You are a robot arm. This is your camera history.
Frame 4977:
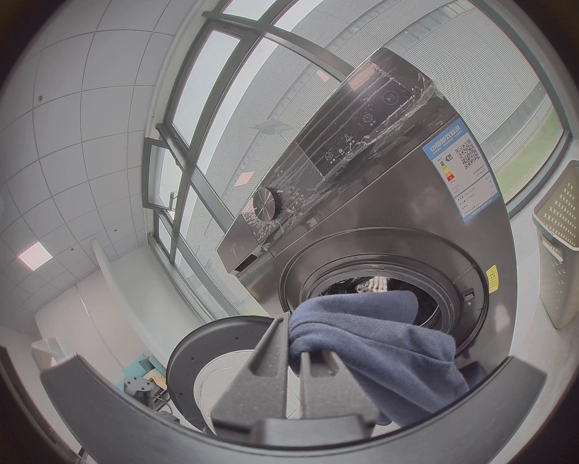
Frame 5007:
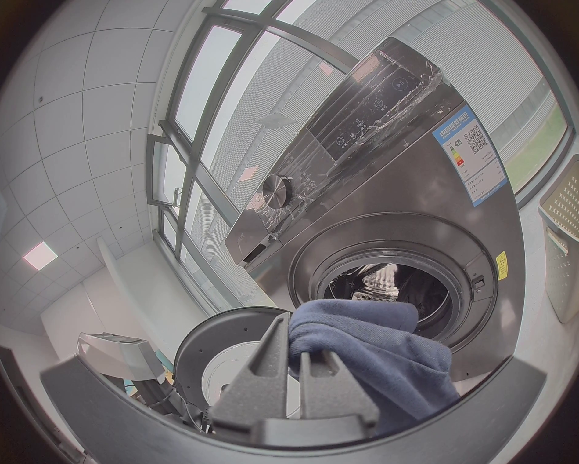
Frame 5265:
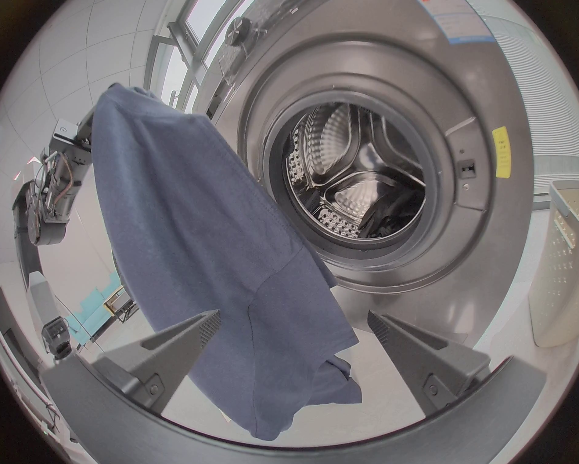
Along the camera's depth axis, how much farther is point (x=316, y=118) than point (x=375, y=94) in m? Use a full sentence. Compared with point (x=375, y=94), point (x=316, y=118) is farther from the lens by 0.31 metres.
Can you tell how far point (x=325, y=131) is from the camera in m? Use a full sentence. From where the picture was taken, point (x=325, y=131) is about 0.46 metres away.
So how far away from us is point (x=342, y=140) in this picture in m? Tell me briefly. Point (x=342, y=140) appears at a camera distance of 0.44 metres.
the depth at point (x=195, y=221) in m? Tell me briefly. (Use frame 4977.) Along the camera's viewing axis, point (x=195, y=221) is 1.97 metres out.
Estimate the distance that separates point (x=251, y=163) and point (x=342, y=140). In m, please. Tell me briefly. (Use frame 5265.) Point (x=251, y=163) and point (x=342, y=140) sit about 0.30 metres from each other.
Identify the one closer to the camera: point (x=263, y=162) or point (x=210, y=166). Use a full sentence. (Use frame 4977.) Checking point (x=263, y=162) against point (x=210, y=166), the one with less depth is point (x=263, y=162).
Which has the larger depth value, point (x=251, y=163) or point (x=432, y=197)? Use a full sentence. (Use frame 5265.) Comparing point (x=432, y=197) and point (x=251, y=163), the more distant object is point (x=251, y=163).
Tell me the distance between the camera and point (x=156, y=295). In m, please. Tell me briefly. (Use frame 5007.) The camera sees point (x=156, y=295) at a depth of 2.65 metres.
